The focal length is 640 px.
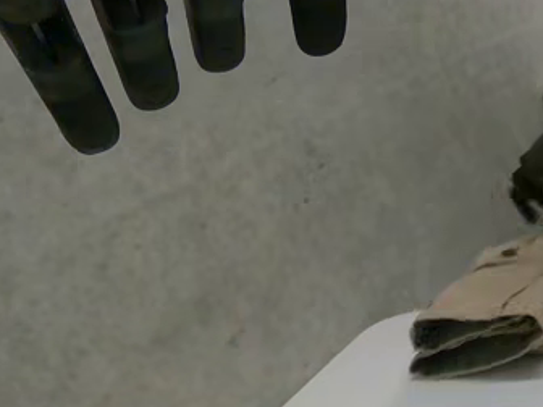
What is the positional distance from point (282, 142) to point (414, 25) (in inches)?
20.22

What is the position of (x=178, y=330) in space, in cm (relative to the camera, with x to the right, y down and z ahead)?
(-10.6, 14.7, 73.5)

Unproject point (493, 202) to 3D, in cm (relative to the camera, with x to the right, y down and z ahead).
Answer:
(46.6, -0.3, 130.1)

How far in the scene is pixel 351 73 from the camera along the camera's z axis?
1.102 metres

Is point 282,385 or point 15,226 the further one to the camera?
point 282,385

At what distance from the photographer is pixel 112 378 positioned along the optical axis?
667 mm

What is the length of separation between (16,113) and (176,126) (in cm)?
19.3

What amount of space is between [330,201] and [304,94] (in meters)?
0.172

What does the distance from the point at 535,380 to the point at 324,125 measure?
0.594 m

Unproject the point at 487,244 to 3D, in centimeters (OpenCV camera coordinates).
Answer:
(43.1, 8.1, 123.2)

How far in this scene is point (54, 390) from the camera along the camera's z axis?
2.058 ft

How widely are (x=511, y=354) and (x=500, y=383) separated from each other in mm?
32

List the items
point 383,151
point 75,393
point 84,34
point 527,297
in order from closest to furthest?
point 527,297 < point 75,393 < point 84,34 < point 383,151

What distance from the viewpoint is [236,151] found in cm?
88.0

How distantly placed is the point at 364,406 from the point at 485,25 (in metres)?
1.143

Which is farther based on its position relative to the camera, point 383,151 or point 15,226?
point 383,151

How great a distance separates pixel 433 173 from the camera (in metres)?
1.180

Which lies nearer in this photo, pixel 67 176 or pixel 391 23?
pixel 67 176

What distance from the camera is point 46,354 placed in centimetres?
63.5

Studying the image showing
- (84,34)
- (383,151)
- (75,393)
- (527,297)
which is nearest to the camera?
(527,297)

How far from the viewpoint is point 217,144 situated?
86.2cm

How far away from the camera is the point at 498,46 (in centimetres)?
152.3

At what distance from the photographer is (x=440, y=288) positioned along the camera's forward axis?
1.087 meters
